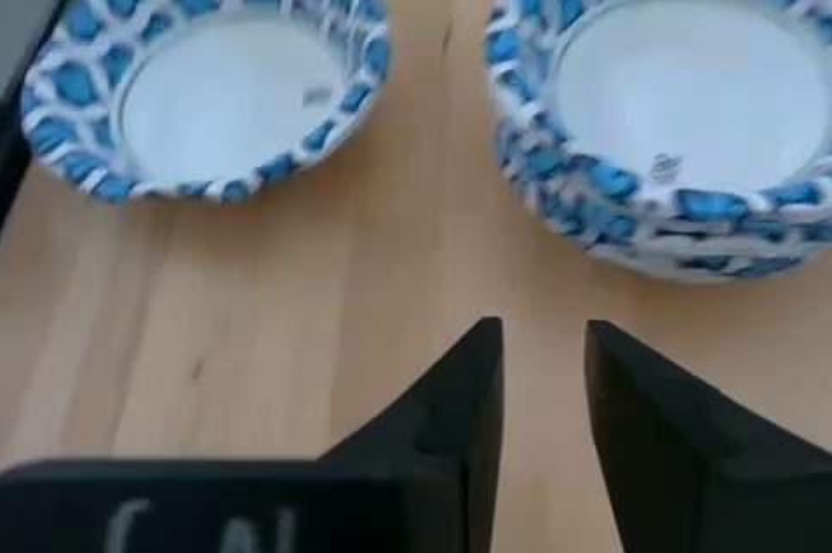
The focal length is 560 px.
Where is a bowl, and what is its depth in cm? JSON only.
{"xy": [209, 68], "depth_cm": 33.8}
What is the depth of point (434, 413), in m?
0.067
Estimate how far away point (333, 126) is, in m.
0.273
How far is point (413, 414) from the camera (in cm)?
6.7
